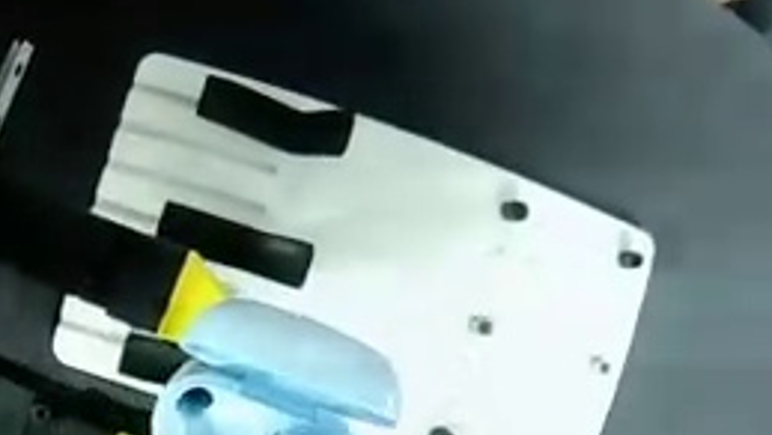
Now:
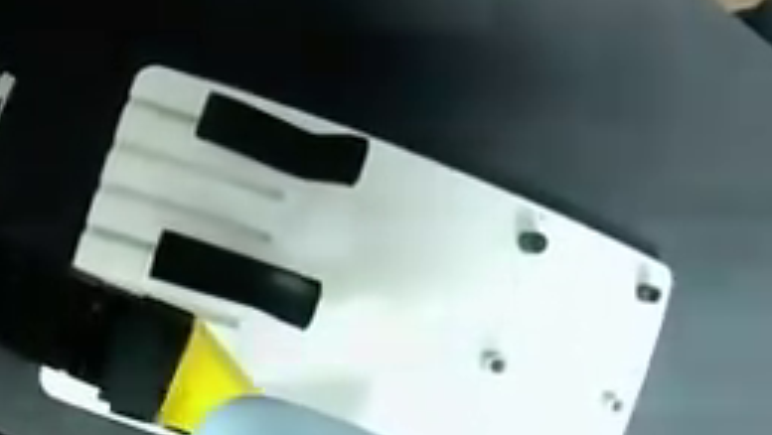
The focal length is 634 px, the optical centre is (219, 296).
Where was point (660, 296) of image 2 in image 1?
[642, 262]
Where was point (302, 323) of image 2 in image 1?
[296, 283]
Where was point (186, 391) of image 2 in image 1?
[183, 305]
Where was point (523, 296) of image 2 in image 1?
[507, 262]
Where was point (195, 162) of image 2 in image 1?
[195, 140]
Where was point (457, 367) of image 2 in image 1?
[446, 330]
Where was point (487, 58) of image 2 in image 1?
[467, 40]
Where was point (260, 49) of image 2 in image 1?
[255, 36]
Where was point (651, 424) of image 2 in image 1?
[639, 388]
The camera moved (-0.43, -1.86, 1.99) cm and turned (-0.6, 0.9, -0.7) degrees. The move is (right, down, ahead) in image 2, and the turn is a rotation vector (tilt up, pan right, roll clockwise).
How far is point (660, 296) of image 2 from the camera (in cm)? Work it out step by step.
In image 1: (642, 262)
Lens distortion: too large to triangulate
Depth ≈ 27.3 cm
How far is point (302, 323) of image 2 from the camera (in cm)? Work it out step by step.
In image 1: (296, 283)
Lens distortion: small
With the camera's turn undone = (296, 283) rotated by (0.6, -0.9, 0.7) degrees = (286, 277)
Parallax in y = 277 − 323 = -46 px
Pixels from centre = 277 − 296 = -19 px
Depth = (focal length × move down − pixels from centre × move ahead) / parallax = (634 × (-1.86) − (-19) × 1.99) / (-46) = (-1179.24 − (-37.81)) / (-46) = -1141.43 / (-46) = 24.8 cm
